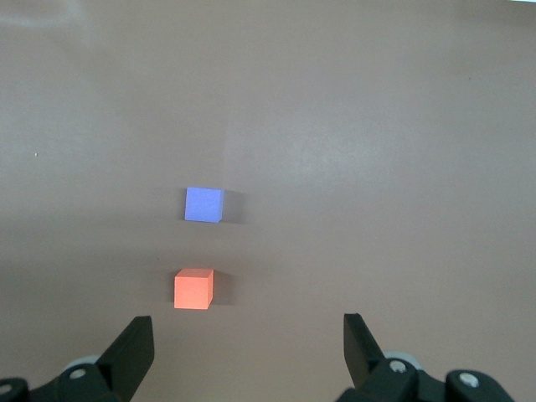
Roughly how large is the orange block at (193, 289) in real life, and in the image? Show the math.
Actual size ≈ 7.4 cm
Opposite edges: (193, 269), (193, 308)
Apparent size = 308 − 269 = 39 px
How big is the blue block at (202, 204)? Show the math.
Actual size ≈ 6.6 cm
Opposite edges: (186, 203), (223, 206)
Apparent size = √((223 − 186)² + (206 − 203)²) = 37 px
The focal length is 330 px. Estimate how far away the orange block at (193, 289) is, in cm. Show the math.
Distance from the camera = focal length × actual size ÷ apparent size = 330 × 7.4 ÷ 39 = 62.6 cm
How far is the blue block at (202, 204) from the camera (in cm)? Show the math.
Distance from the camera = focal length × actual size ÷ apparent size = 330 × 6.6 ÷ 37 = 58.9 cm
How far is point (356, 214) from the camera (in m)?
0.648
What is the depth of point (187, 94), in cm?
62.9
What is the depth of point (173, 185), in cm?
64.3
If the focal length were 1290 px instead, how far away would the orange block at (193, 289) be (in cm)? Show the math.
Distance from the camera = focal length × actual size ÷ apparent size = 1290 × 7.4 ÷ 39 = 244.8 cm
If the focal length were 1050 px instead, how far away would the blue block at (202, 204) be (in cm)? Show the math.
Distance from the camera = focal length × actual size ÷ apparent size = 1050 × 6.6 ÷ 37 = 187.3 cm
